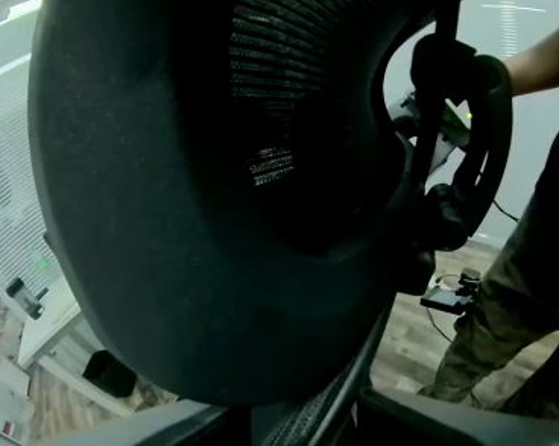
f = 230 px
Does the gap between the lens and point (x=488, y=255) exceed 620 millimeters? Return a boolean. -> True
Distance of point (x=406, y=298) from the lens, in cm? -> Roughly 122.9 centimeters from the viewpoint.
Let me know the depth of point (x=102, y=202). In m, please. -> 0.055 meters, roughly.
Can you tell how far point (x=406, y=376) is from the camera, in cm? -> The camera is 80.7 centimeters from point (x=406, y=376).
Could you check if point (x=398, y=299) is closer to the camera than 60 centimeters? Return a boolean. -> False
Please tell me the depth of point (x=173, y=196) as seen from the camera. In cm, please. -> Roughly 5.8 centimeters.
